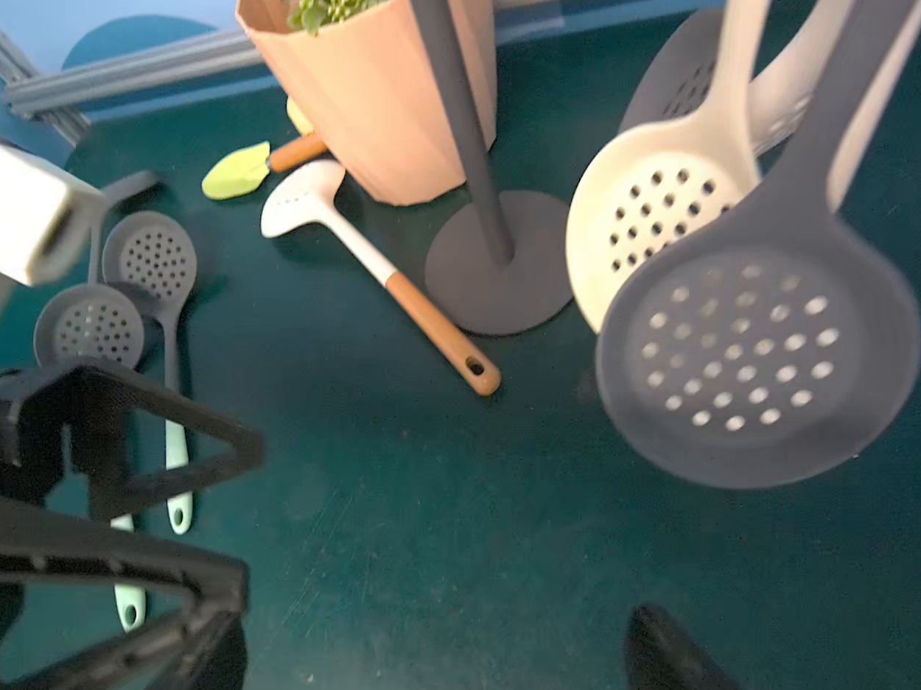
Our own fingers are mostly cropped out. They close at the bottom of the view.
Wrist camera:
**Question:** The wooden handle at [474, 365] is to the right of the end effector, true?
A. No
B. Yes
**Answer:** B.

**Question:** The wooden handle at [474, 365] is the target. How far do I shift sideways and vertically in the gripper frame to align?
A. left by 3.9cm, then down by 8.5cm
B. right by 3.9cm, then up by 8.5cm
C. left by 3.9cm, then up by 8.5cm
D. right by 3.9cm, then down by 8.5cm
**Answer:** D.

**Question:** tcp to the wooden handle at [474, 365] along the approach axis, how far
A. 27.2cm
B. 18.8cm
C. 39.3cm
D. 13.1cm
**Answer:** A.

